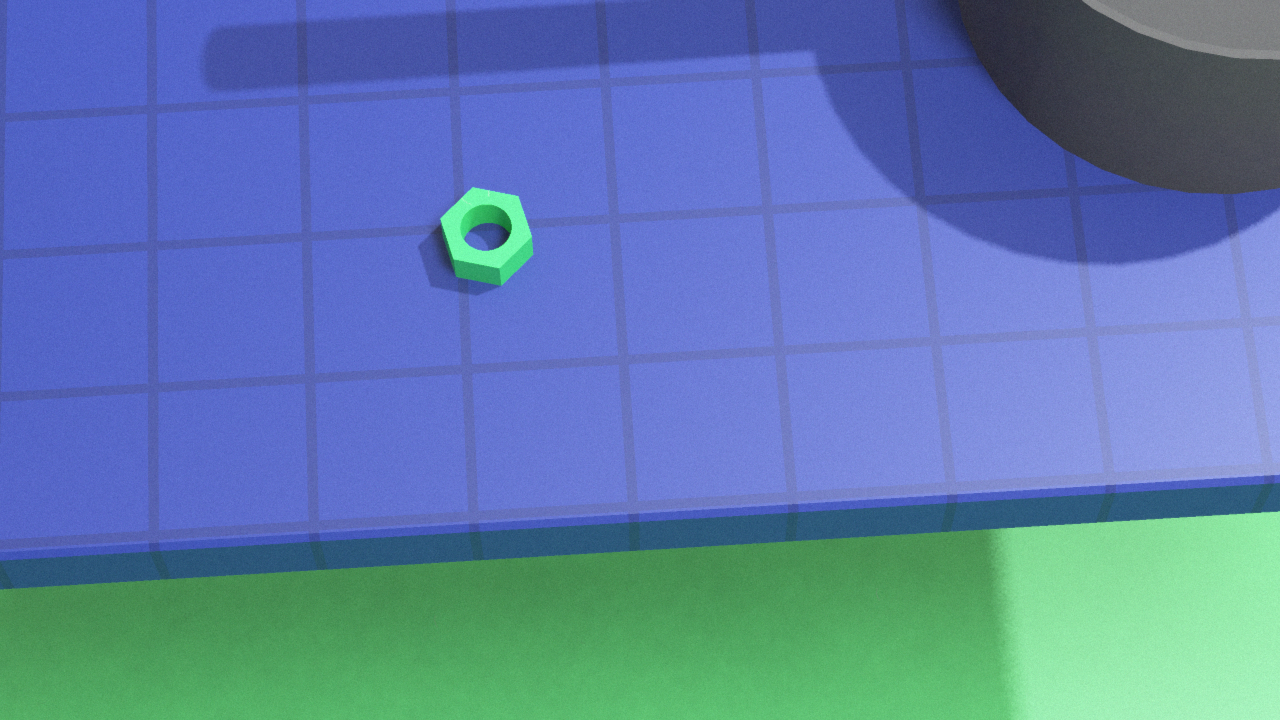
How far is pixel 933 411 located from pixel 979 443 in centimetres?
1.8

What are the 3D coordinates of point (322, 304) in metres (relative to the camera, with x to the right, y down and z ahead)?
(-0.101, -0.018, 1.039)

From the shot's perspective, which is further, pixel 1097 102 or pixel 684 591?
pixel 684 591

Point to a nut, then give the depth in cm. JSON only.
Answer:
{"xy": [480, 213], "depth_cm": 104.3}

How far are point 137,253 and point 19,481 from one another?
8.4cm

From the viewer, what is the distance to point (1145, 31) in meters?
0.968

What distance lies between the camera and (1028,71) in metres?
1.036

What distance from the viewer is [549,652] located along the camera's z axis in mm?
1732

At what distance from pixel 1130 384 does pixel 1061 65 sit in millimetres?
102

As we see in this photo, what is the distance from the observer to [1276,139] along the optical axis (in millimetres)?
1017

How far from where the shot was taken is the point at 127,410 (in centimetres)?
102.5

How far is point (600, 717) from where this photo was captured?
1.718m

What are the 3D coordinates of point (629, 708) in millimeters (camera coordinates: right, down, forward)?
(-5, 183, 1720)

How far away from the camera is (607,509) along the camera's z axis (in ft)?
3.318

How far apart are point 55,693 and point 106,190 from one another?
0.721 meters

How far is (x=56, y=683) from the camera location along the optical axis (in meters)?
1.727

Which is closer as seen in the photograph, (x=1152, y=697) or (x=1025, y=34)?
(x=1025, y=34)

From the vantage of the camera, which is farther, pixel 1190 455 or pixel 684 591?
pixel 684 591
